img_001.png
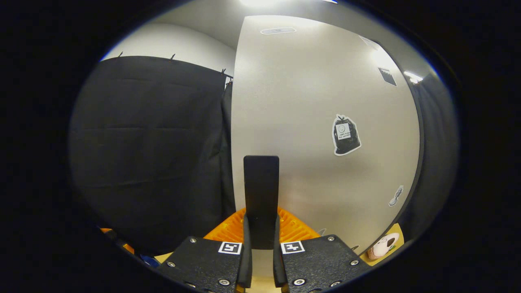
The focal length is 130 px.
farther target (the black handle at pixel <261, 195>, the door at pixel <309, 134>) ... the door
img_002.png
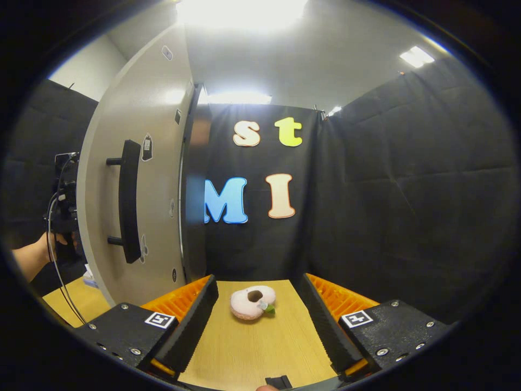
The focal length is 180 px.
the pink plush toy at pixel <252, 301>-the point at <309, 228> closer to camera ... the pink plush toy at pixel <252, 301>
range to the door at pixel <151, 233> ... 25.6 cm
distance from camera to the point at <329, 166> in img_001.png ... 13.0 cm
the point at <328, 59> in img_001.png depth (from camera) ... 11.6 cm
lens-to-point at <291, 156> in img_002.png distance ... 103.1 cm
